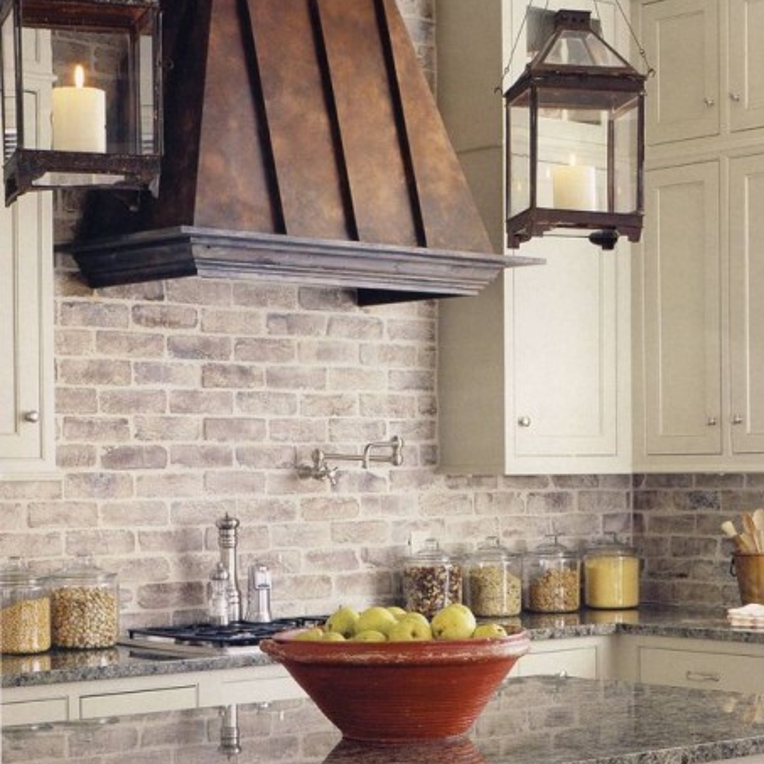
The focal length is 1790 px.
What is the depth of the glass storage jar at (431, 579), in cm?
557.8
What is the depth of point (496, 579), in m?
5.703
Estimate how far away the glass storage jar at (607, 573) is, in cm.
598.8
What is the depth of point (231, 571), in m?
5.188
